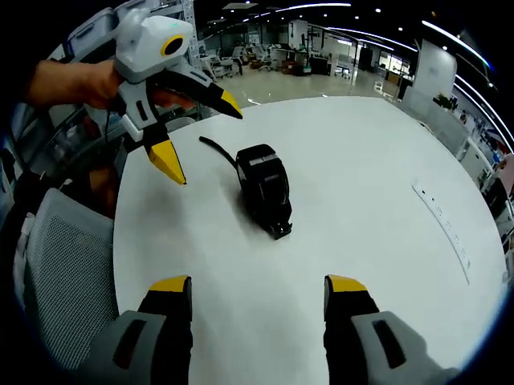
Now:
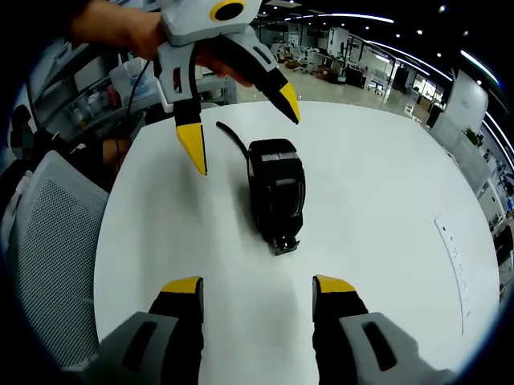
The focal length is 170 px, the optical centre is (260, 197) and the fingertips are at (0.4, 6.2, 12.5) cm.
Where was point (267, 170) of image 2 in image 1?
[256, 172]
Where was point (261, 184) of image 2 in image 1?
[252, 184]
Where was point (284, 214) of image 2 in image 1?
[275, 204]
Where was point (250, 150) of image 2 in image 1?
[238, 158]
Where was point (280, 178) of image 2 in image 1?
[267, 176]
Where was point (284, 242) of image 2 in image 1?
[280, 227]
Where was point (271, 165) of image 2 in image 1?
[258, 167]
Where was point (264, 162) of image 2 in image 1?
[252, 166]
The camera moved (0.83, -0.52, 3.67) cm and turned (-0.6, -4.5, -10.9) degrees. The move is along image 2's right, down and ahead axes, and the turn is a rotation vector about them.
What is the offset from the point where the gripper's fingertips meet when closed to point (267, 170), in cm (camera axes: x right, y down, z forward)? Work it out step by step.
Match in image 1: (256, 172)
Lens distortion: small
Without the rotation = (256, 172) rotated by (0.6, 4.5, 10.9) degrees = (274, 171)
Shift in x = 274 - 267 = 7 px, too small to triangulate
Estimated depth ~ 13.9 cm
Right of the camera = (x - centre x) * depth / focal length = (267 - 260) * 13.9 / 170 = 0.6 cm
Down from the camera = (y - centre y) * depth / focal length = (170 - 197) * 13.9 / 170 = -2.2 cm
From the fingertips = (right, down, depth) - fingertips = (0.6, -2.2, 13.9) - (0.4, 6.2, 12.5) = (0.2, -8.4, 1.4) cm
Between the fingers? no
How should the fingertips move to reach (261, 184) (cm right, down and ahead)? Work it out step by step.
Match in image 1: (252, 184)
Lens distortion: small
Without the rotation = (252, 184) rotated by (0.6, 4.5, 10.9) degrees = (268, 182)
Shift in x = 268 - 261 = 7 px, too small to triangulate
Estimated depth ~ 14.4 cm
Right of the camera = (x - centre x) * depth / focal length = (261 - 260) * 14.4 / 170 = 0.1 cm
Down from the camera = (y - centre y) * depth / focal length = (184 - 197) * 14.4 / 170 = -1.1 cm
From the fingertips = (right, down, depth) - fingertips = (0.1, -1.1, 14.4) - (0.4, 6.2, 12.5) = (-0.3, -7.3, 1.9) cm
Between the fingers? no
